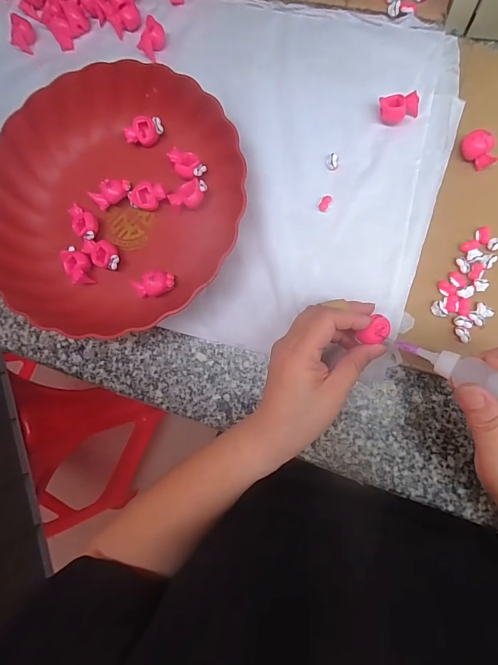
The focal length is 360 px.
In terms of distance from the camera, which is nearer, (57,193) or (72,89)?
(72,89)

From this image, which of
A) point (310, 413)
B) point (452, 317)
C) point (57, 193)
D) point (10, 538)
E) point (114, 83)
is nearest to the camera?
point (310, 413)

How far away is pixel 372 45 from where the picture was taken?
315 millimetres

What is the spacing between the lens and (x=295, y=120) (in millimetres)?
324

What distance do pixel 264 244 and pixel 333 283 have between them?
7.1cm

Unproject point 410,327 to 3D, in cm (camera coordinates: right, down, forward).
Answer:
(13.8, -0.5, 29.8)

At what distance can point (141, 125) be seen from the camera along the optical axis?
33.9 cm

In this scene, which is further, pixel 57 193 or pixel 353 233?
pixel 57 193

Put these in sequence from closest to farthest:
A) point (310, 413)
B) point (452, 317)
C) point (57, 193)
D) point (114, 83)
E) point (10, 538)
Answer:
point (310, 413), point (452, 317), point (114, 83), point (57, 193), point (10, 538)

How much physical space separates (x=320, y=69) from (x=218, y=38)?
116 millimetres

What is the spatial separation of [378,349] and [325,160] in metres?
0.18

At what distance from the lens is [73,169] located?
369 millimetres

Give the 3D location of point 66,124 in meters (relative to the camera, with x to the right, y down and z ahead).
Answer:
(-0.177, -0.204, 0.349)

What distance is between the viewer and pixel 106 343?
0.36 meters

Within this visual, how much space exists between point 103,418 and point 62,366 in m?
0.51

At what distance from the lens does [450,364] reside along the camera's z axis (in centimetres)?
22.4

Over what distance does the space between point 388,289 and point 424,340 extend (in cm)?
5.2

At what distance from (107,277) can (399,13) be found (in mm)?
369

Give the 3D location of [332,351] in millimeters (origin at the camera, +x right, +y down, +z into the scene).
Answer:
(72, 15, 303)

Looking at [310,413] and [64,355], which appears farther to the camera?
[64,355]

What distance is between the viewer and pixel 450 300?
29.1cm

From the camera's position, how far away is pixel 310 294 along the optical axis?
31.0cm

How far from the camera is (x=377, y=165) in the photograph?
30.7 cm
